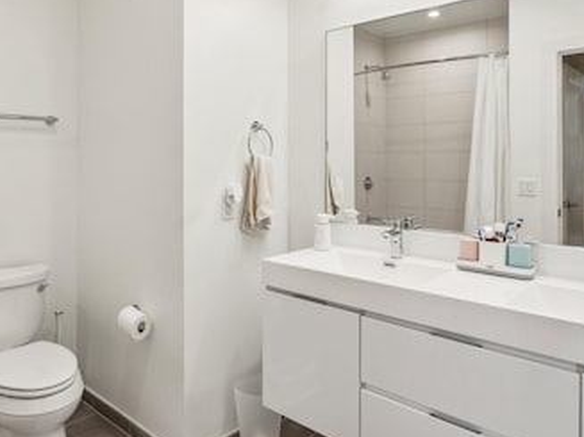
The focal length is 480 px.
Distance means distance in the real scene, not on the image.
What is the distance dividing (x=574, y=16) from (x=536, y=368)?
1162mm

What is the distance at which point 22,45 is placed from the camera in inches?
86.4

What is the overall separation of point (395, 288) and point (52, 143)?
184 cm

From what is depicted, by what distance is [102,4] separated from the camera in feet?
7.30

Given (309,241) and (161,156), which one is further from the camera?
(309,241)

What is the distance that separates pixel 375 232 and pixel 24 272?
1619 millimetres

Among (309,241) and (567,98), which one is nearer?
(567,98)

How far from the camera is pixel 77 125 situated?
2.46 meters

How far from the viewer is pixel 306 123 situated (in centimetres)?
238

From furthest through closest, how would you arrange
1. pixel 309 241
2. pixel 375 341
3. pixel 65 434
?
pixel 309 241 → pixel 65 434 → pixel 375 341

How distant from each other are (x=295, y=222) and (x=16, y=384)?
1.39 meters

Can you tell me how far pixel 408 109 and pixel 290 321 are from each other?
104 centimetres

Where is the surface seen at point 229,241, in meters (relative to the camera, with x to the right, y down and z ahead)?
(-0.29, 0.10, 2.15)

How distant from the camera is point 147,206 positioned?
6.82ft

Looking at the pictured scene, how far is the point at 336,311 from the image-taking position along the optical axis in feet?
5.94

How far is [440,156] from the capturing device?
210 centimetres

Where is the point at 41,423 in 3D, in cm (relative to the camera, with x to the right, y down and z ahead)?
(-92, 75, 176)

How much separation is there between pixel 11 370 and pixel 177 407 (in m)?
0.68

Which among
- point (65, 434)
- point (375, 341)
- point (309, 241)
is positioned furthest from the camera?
point (309, 241)

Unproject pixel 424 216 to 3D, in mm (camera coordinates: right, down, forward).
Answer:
(538, -19, 2148)

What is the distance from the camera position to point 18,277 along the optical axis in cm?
208

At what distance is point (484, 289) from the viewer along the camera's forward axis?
1.67 m

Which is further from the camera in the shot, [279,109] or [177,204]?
[279,109]
